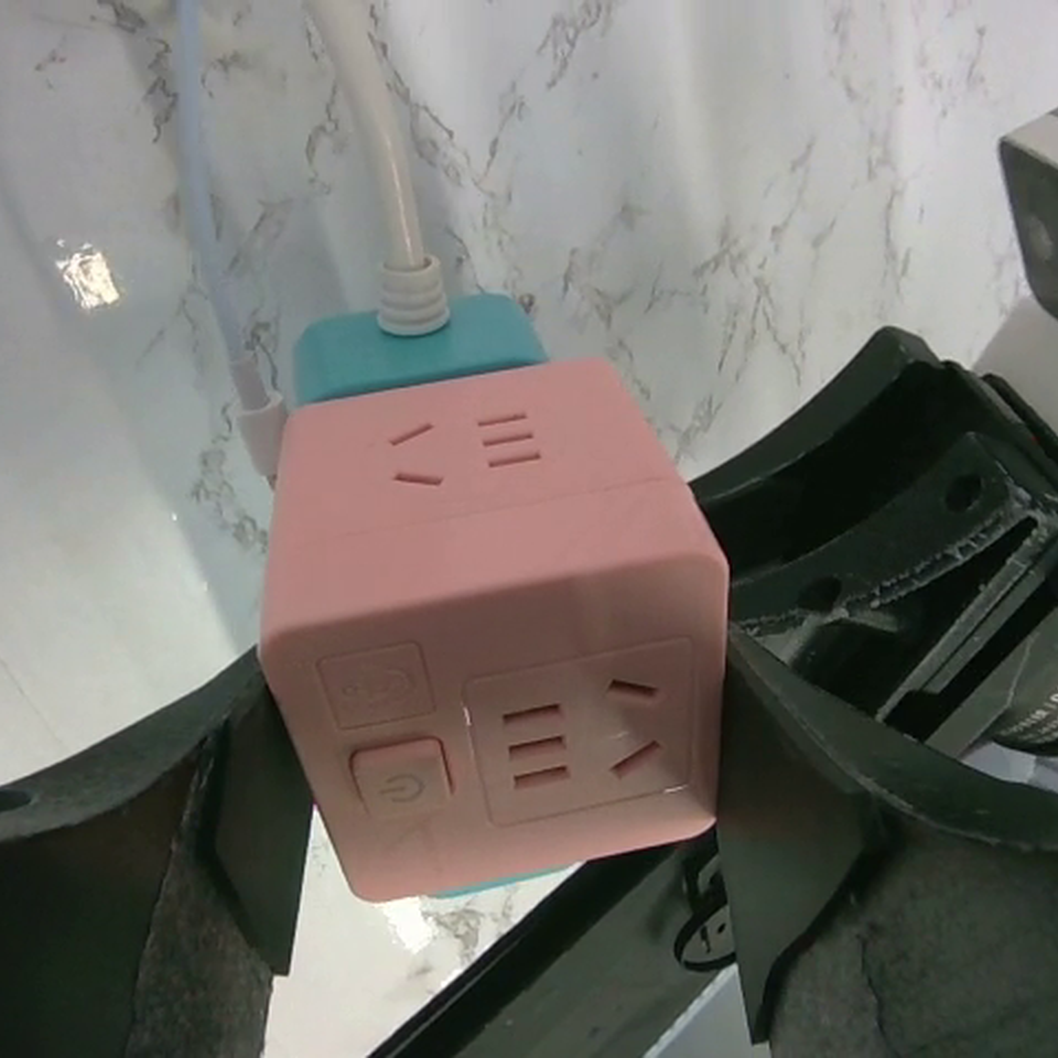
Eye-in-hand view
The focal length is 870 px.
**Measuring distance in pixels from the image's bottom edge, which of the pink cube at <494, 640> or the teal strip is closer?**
the pink cube

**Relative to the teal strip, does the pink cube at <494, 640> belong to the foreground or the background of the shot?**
the foreground

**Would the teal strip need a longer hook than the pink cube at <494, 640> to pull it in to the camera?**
yes

